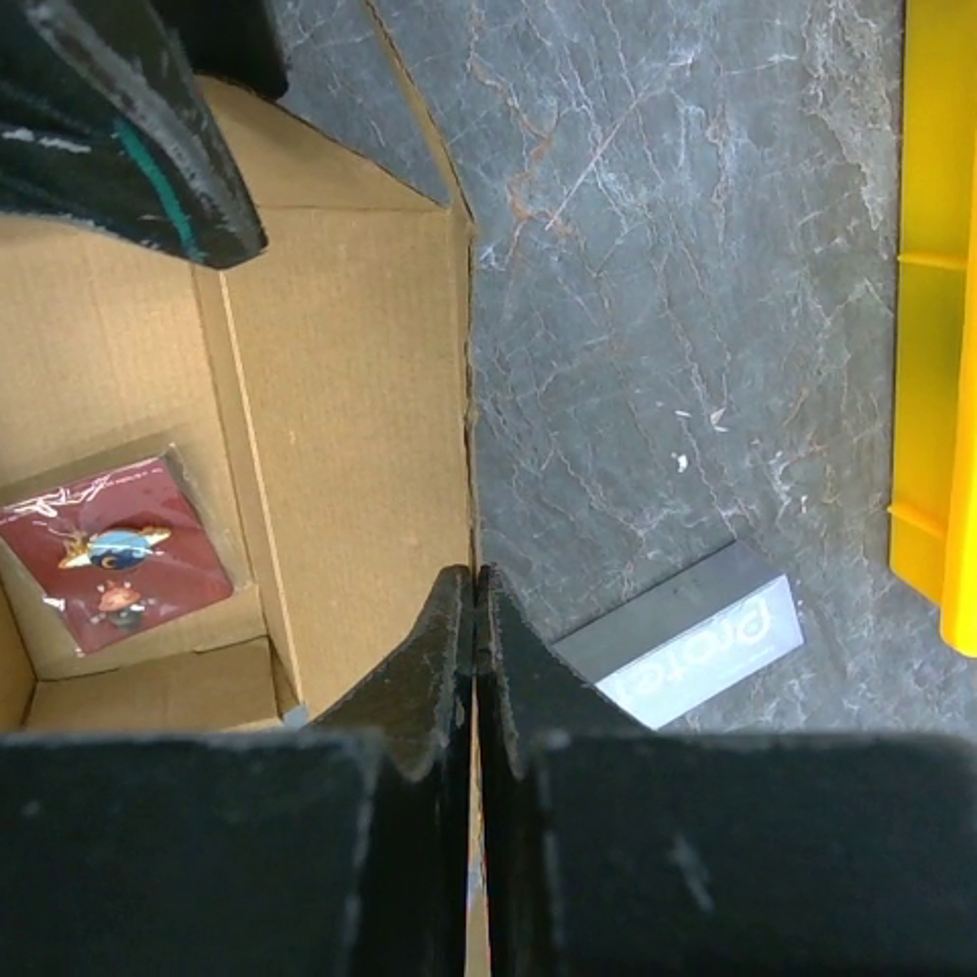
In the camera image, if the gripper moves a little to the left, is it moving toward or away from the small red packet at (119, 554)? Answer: Toward
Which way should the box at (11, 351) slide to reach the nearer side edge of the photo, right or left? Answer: Left
